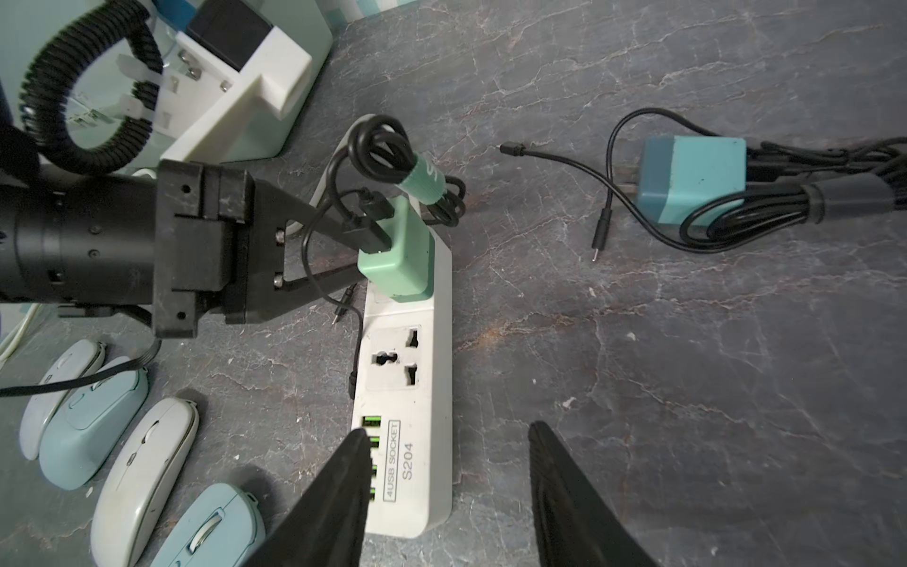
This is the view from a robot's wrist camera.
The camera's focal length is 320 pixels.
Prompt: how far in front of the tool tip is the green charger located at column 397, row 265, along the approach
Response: 80 millimetres.

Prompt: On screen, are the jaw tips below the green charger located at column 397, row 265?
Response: Yes.

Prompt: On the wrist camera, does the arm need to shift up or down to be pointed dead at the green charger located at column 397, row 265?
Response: Up.

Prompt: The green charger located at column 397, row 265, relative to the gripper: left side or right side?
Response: Left.

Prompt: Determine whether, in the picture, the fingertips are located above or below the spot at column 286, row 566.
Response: Above.

